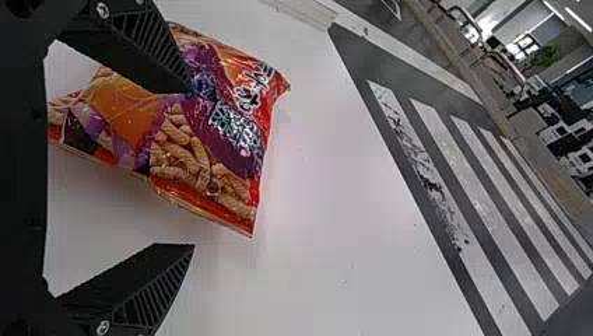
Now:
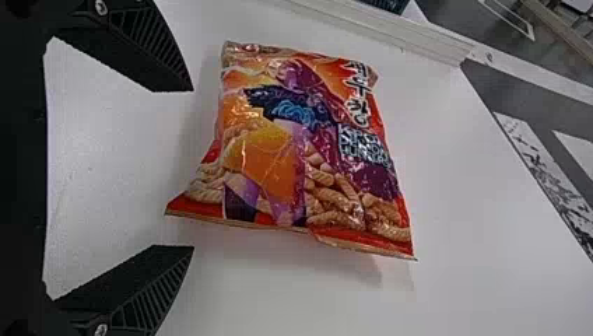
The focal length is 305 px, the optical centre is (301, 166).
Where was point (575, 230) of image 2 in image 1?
[420, 176]
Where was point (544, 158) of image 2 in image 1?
[403, 121]
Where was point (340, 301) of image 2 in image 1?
hidden
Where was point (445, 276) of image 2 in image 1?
[301, 188]
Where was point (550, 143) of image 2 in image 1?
[407, 109]
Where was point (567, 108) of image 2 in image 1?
[420, 80]
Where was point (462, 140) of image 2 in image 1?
[323, 92]
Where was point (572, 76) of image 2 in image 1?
[426, 54]
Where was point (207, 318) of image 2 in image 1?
[98, 219]
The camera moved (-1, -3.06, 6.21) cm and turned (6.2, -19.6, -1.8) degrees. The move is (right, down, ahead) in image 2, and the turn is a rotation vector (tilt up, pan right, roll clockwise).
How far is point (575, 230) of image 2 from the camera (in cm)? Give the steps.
Same point in image 1: (420, 176)
Lens distortion: small
With the camera's turn undone = (420, 176) rotated by (-6.2, 19.6, 1.8) degrees = (567, 223)
Shift in x = 567 - 575 = -8 px, too small to triangulate
Depth ≈ 181.6 cm
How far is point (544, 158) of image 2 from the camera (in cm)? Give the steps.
Same point in image 1: (403, 121)
Lens distortion: small
With the camera's turn undone = (403, 121) rotated by (-6.2, 19.6, 1.8) degrees = (539, 155)
Shift in x = 539 - 544 = -5 px, too small to triangulate
Depth ≈ 226.1 cm
